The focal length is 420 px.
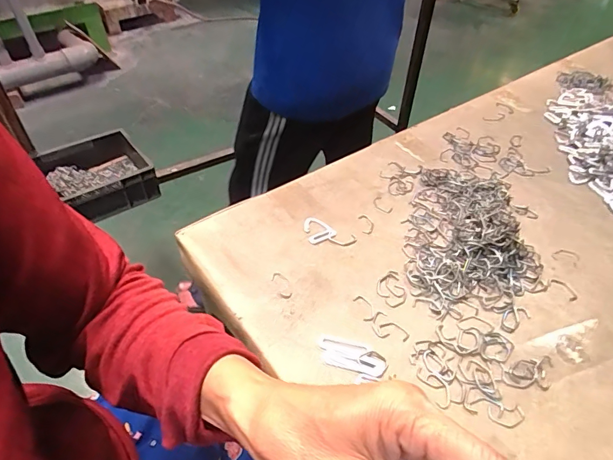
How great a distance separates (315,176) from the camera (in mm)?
607

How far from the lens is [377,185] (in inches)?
23.71

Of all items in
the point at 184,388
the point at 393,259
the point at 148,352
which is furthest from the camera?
the point at 393,259

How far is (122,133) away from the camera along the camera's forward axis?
51.64 inches

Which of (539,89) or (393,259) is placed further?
(539,89)

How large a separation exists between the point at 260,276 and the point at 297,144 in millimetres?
704

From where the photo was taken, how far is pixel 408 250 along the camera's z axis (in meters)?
0.510

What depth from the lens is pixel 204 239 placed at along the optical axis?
1.701 ft

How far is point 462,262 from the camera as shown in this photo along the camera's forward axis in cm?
48.9

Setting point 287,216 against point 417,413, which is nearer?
point 417,413

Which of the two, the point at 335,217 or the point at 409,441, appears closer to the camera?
the point at 409,441

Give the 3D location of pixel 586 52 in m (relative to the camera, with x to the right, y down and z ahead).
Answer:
(0.734, -0.465, 1.066)

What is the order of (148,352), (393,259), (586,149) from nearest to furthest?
1. (148,352)
2. (393,259)
3. (586,149)

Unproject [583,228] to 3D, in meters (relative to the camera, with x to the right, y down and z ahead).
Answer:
(0.384, -0.002, 0.566)

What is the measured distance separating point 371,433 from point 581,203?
60.1 cm

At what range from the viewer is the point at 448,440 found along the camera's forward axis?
5.94 inches

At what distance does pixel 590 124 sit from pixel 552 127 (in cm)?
6.3

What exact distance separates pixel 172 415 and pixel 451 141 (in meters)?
0.611

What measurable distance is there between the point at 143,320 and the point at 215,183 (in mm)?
1658

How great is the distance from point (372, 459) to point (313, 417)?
29mm

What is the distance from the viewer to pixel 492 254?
49.5 cm

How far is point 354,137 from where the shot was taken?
3.543 ft

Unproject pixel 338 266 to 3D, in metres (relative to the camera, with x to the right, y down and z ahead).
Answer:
(0.038, 0.044, 0.496)
